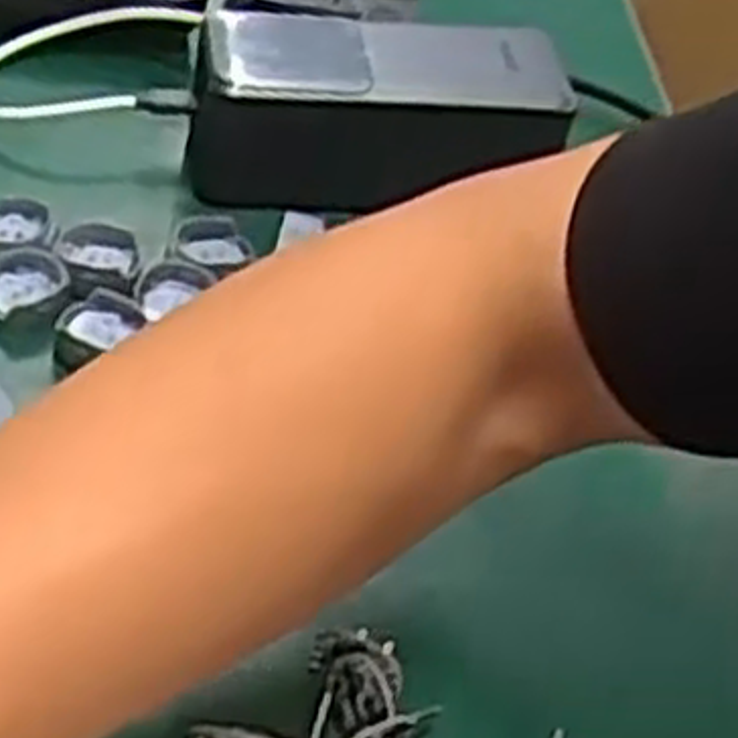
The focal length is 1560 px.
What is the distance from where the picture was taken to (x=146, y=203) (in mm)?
546

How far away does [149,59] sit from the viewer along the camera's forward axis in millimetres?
605

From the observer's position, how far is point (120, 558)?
29.5cm

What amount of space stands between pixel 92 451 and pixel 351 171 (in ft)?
0.85

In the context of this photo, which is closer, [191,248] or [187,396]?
[187,396]

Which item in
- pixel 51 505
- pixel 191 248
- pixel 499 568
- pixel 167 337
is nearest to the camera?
pixel 51 505

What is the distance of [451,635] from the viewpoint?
436 millimetres

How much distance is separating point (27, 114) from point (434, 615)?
0.23m

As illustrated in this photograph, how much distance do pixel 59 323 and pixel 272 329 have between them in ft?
0.59

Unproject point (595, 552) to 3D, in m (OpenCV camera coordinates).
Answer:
(0.065, 0.053, 0.463)

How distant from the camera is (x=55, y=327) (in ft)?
1.57

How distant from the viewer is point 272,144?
1.743 ft

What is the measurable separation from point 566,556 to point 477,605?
0.108 feet

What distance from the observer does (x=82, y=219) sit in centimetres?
51.2

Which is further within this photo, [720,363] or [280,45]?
[280,45]

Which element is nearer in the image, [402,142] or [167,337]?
[167,337]

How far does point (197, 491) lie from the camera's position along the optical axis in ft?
0.99

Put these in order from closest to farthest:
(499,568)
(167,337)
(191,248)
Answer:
(167,337), (499,568), (191,248)

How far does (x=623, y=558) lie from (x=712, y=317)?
164mm

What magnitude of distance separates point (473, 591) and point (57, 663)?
179 mm

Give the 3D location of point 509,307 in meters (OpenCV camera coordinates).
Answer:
(0.029, -0.013, 0.327)

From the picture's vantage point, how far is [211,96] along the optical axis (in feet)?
1.70

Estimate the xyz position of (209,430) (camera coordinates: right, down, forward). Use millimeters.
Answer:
(-31, 12, 304)
